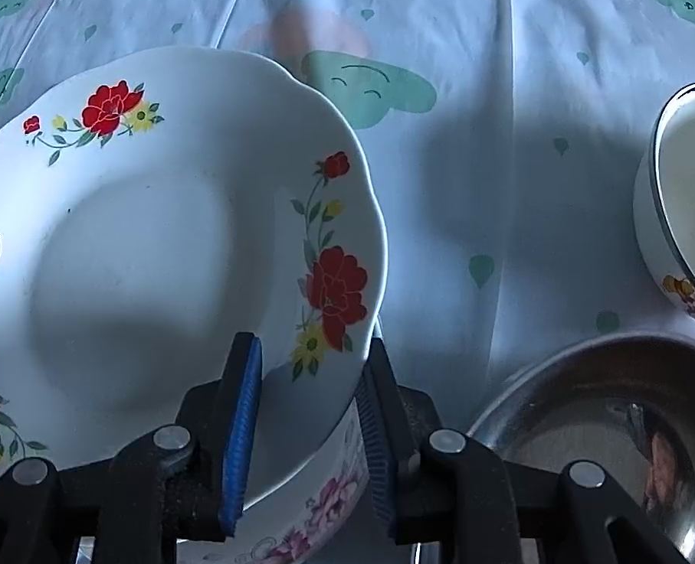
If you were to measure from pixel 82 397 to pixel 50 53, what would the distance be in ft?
0.875

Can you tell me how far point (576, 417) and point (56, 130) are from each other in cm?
22.2

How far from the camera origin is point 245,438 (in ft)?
0.308

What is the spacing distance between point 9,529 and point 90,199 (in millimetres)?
144

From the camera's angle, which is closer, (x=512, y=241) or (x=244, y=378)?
(x=244, y=378)

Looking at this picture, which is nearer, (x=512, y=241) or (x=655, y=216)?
(x=655, y=216)

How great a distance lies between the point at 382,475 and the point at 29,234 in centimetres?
16.1

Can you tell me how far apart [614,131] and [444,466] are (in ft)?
0.640

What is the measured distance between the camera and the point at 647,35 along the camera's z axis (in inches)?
8.04

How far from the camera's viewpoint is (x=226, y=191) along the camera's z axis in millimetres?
162

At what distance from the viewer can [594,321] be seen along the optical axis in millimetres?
180

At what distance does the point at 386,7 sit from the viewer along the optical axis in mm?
227

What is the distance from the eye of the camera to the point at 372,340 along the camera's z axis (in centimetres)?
11.9

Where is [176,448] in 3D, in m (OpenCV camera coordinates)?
(-0.029, 0.030, 0.076)

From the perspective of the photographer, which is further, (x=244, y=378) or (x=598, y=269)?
(x=598, y=269)

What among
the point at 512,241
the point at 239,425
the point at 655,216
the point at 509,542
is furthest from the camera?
the point at 512,241

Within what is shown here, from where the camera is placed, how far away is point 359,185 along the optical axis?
0.424ft

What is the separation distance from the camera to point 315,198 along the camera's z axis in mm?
140

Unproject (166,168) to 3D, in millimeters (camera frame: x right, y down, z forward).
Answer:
(-68, -42, 166)

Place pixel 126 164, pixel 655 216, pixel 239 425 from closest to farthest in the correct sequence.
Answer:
1. pixel 239 425
2. pixel 655 216
3. pixel 126 164

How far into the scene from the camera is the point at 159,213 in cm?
16.2

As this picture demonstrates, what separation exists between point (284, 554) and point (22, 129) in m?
0.193

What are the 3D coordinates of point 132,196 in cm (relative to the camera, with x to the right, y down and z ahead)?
(-8.2, -3.2, 16.5)
